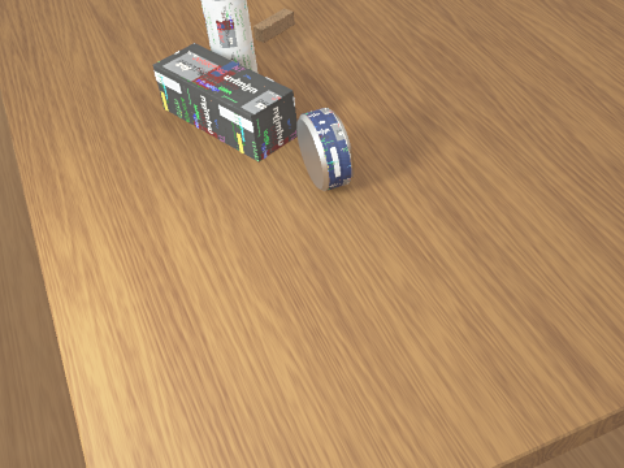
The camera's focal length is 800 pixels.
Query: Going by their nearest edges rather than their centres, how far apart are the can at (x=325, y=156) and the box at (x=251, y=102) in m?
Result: 0.040
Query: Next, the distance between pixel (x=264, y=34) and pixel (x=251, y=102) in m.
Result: 0.249
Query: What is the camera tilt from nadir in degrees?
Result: 47
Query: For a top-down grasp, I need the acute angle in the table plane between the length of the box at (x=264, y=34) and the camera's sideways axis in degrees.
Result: 49
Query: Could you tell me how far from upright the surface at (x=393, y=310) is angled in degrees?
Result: 90
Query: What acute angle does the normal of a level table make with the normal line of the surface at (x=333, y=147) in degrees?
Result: 52
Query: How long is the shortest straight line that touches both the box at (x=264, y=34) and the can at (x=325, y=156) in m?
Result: 0.277
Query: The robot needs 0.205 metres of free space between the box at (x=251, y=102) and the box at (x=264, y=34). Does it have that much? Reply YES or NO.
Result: NO.
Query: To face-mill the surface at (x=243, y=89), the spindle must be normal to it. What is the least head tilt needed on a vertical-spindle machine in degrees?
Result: 0
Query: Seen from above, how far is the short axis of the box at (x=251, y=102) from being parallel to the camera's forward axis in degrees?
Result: 44
